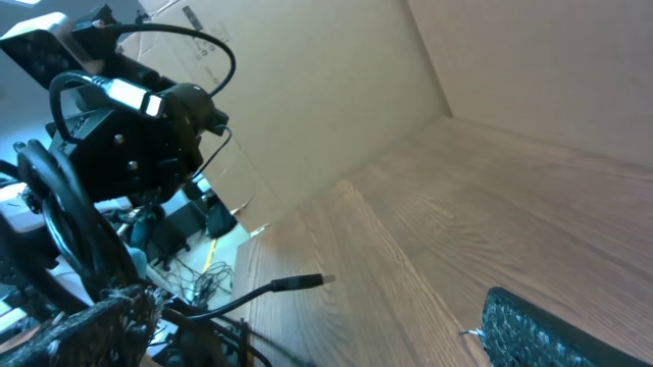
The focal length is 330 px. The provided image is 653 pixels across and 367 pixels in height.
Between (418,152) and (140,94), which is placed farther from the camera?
(418,152)

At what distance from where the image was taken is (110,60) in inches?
9.63

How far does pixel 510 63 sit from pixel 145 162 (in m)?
0.73

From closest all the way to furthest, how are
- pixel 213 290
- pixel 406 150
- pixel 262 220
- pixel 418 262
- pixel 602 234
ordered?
pixel 602 234, pixel 418 262, pixel 406 150, pixel 262 220, pixel 213 290

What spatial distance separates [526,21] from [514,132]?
27.9 centimetres

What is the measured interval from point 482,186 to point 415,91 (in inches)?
18.64

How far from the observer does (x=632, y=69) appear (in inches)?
18.30

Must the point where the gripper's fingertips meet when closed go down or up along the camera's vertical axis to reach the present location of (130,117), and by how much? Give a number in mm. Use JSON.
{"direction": "up", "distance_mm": 81}

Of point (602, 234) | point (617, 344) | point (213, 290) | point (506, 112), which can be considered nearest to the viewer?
point (617, 344)

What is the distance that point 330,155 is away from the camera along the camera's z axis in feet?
3.58

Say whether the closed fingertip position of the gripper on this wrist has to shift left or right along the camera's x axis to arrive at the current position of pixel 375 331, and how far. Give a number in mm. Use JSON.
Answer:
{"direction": "right", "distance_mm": 84}

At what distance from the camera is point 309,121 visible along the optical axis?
104.2 cm

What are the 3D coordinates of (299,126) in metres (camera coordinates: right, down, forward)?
(-0.075, -0.173, 1.041)

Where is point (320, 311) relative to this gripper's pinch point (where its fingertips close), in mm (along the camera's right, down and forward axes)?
(-5, 216, 544)

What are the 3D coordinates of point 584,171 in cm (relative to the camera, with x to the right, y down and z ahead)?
(46.1, -1.8, 57.9)

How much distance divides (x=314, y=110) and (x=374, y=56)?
0.24m

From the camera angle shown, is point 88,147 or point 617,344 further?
point 617,344

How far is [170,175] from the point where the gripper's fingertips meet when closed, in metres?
0.21

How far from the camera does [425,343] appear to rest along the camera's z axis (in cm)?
46.6

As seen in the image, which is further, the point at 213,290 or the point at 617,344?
the point at 213,290

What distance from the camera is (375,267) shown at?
25.98 inches

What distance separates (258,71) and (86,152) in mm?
793

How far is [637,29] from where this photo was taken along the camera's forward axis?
17.03 inches

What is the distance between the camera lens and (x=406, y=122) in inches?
43.12

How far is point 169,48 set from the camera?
35.34 inches

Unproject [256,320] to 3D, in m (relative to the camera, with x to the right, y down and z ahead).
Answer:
(-0.146, 0.304, 0.722)

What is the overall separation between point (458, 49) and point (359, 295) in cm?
66.4
